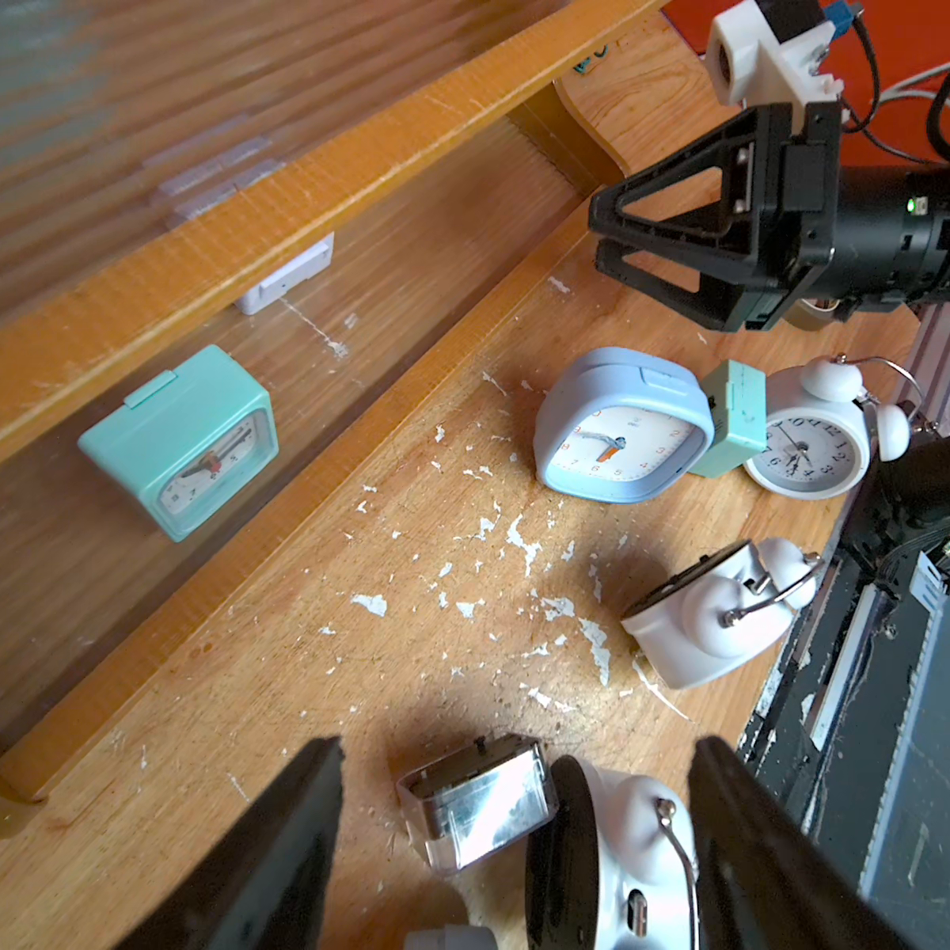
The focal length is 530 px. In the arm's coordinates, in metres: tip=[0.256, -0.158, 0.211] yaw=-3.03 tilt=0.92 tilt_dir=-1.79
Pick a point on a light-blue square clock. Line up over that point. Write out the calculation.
Light-blue square clock: pixel (624, 417)
Spot straight below the gripper: (357, 715)
Gap right in the picture ~ 0.123 m
Gap up in the picture ~ 0.143 m
Picture right, in the arm's axes = (cos(yaw), sin(yaw)) = (cos(-3.03), sin(-3.03)) = (-0.994, -0.111)
Picture up, in the arm's axes = (-sin(yaw), cos(yaw)) = (0.111, -0.994)
Move = gap right * picture right + gap up * picture up = 0.123 * (-0.994, -0.111) + 0.143 * (0.111, -0.994) = (-0.106, -0.156) m
New position = tip + move = (0.256, -0.158) + (-0.106, -0.156) = (0.150, -0.314) m
Length of the move = sqrt((-0.106)**2 + (-0.156)**2) = 0.189 m
Lined up already (within 0.02 m)? 0.189 >= 0.02, so no
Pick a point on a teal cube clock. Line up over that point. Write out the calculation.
Teal cube clock: pixel (186, 443)
Spot straight below the gripper: (357, 715)
Gap right in the picture ~ -0.081 m
Gap up in the picture ~ 0.091 m
Picture right, in the arm's axes = (cos(yaw), sin(yaw)) = (cos(-3.03), sin(-3.03)) = (-0.994, -0.111)
Picture up, in the arm's axes = (-sin(yaw), cos(yaw)) = (0.111, -0.994)
Move = gap right * picture right + gap up * picture up = -0.081 * (-0.994, -0.111) + 0.091 * (0.111, -0.994) = (0.091, -0.081) m
New position = tip + move = (0.256, -0.158) + (0.091, -0.081) = (0.347, -0.239) m
Length of the move = sqrt(0.091**2 + (-0.081)**2) = 0.122 m
Lined up already (within 0.02 m)? 0.122 >= 0.02, so no
